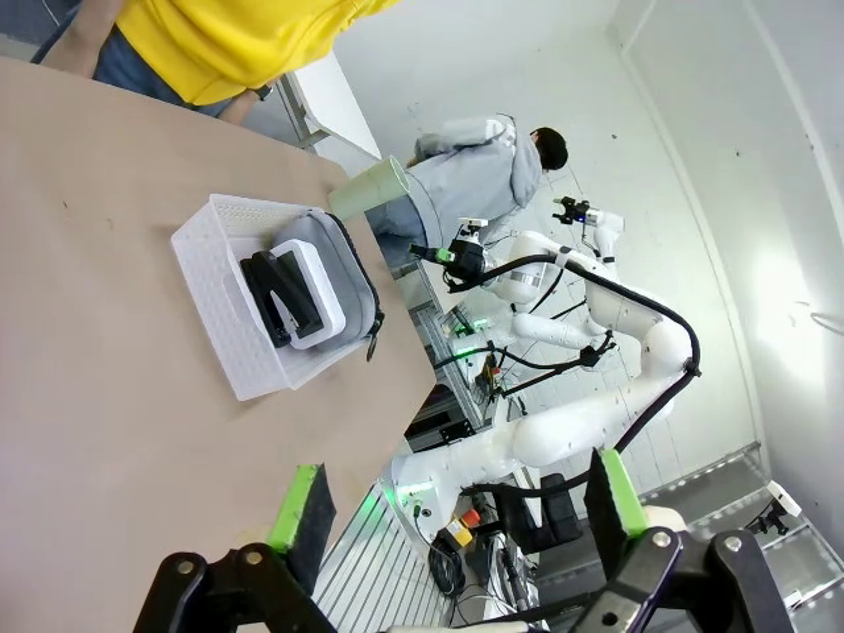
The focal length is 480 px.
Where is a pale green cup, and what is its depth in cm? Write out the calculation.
Location: (383, 183)
Edge pixels: (359, 174), (375, 206)
Size in the image = sqrt((375 - 359)^2 + (206 - 174)^2) = 36 px
Actual size: about 7.5 cm
Distance from the camera = focal length * actual size / size in the image = 480 * 7.5 / 36 = 100.0 cm
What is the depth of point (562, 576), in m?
2.551
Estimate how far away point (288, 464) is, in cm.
51.0
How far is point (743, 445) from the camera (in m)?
3.257
